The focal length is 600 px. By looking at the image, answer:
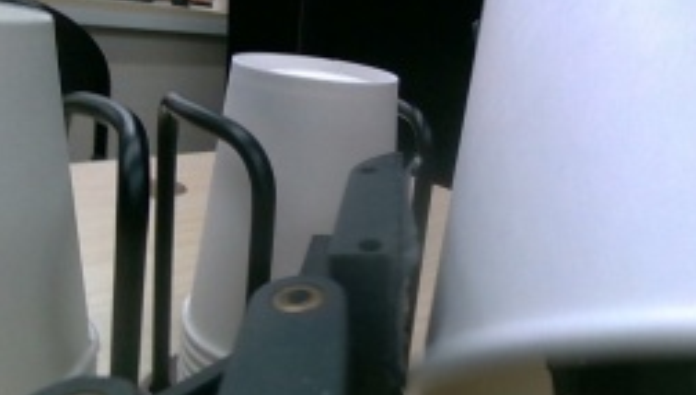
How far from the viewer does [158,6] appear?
4.929 ft

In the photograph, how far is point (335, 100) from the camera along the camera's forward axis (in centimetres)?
17.4

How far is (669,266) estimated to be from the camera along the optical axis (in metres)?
0.063

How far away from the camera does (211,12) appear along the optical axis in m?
1.560

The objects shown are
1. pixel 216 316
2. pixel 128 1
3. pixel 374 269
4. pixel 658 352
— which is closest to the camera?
pixel 658 352

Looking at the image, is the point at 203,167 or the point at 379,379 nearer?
the point at 379,379

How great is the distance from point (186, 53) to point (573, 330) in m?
1.716

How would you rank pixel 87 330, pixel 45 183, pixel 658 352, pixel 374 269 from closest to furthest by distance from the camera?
pixel 658 352 < pixel 374 269 < pixel 45 183 < pixel 87 330

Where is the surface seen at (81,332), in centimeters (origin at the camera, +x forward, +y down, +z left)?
(16.8, 3.6, 7.0)

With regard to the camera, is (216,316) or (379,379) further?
(216,316)

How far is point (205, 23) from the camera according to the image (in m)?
1.557

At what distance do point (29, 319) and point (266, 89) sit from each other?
8.2 cm

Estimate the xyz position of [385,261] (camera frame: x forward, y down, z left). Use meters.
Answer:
(0.082, 0.009, -0.005)

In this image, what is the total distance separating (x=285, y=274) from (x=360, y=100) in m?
0.057

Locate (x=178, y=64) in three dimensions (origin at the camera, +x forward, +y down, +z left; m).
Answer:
(1.669, -0.364, 0.459)

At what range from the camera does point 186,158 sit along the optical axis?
59.9 cm

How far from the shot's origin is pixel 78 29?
900mm

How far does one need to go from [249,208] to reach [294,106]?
0.034 meters

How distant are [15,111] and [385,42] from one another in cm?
141.9

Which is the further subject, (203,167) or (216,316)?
(203,167)

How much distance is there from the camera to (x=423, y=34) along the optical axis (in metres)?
1.422

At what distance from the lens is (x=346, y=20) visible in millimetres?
1551

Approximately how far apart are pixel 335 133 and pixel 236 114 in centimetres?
3.2
